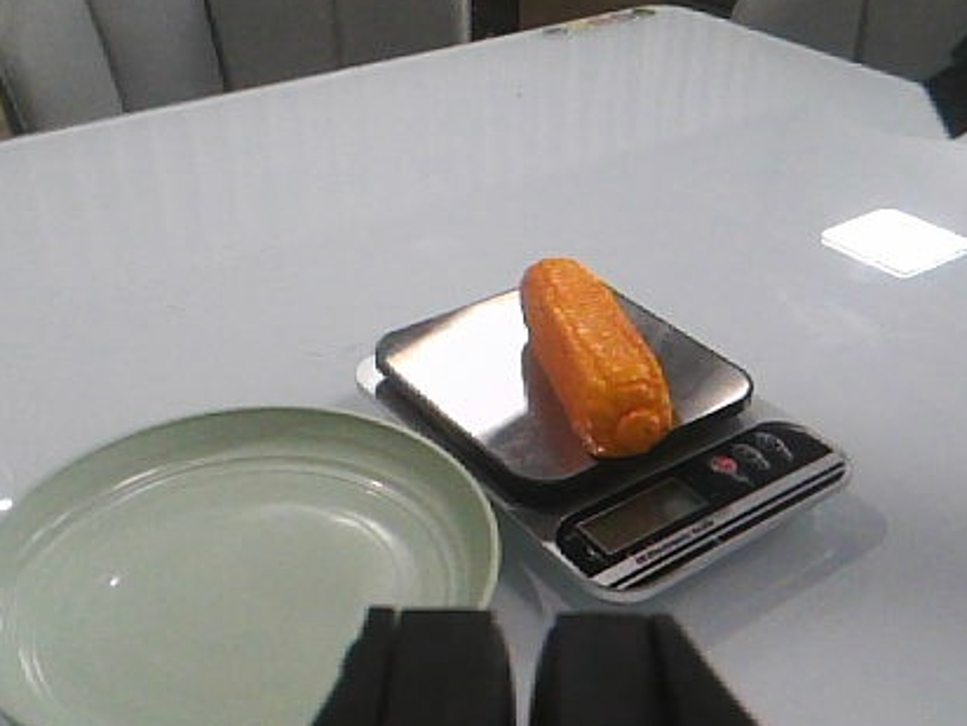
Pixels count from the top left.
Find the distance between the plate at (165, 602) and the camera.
Looks like 44.4 cm.
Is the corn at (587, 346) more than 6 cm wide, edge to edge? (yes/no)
no
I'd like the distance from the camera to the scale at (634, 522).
The depth is 46.3 cm.
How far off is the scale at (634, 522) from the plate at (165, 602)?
Looks like 18.6 cm.
